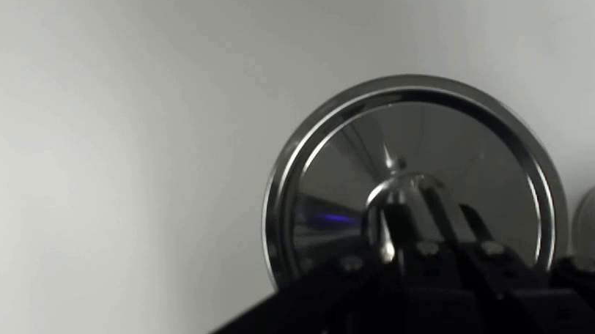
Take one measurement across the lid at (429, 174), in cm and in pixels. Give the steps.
Actual size ≈ 10.5 cm
Edges: (268, 185), (553, 166)
Size in the image = √((553 − 268)² + (185 − 166)²) = 286 px
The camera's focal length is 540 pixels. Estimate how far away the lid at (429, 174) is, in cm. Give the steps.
Depth = focal length × actual size ÷ size in the image = 540 × 10.5 ÷ 286 = 19.8 cm
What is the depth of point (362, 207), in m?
0.199
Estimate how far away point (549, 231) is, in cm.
19.6
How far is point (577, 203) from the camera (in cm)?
32.0
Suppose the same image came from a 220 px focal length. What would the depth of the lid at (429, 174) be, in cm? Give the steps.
Depth = focal length × actual size ÷ size in the image = 220 × 10.5 ÷ 286 = 8.1 cm
